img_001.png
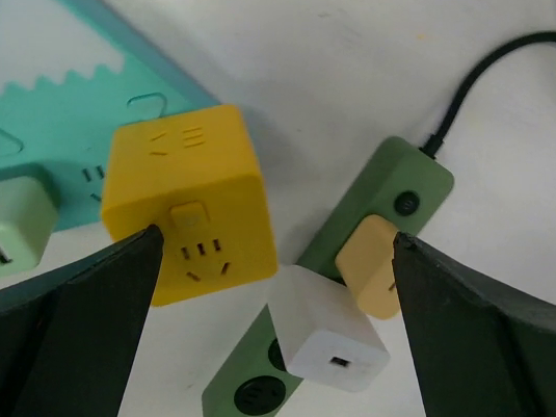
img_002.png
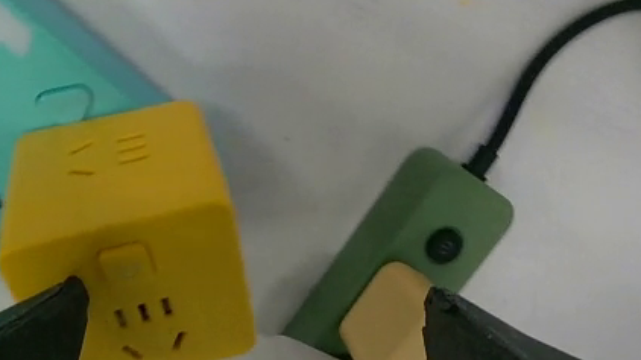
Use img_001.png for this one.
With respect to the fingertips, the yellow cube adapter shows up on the left side of the frame.
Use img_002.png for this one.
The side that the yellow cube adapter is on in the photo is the left.
